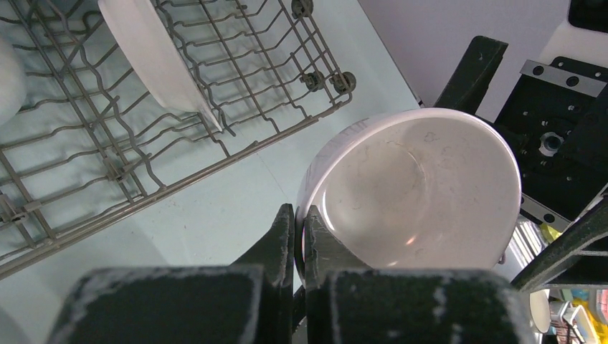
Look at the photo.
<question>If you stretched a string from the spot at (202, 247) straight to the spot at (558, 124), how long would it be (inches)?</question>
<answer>13.6 inches</answer>
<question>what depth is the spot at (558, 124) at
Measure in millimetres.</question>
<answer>194 millimetres</answer>
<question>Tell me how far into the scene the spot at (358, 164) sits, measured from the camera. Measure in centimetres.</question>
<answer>15.9 centimetres</answer>
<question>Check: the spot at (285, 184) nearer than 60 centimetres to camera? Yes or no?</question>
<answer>Yes</answer>
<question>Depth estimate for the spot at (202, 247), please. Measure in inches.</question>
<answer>14.0 inches</answer>
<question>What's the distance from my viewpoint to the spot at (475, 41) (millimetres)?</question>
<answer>208 millimetres</answer>
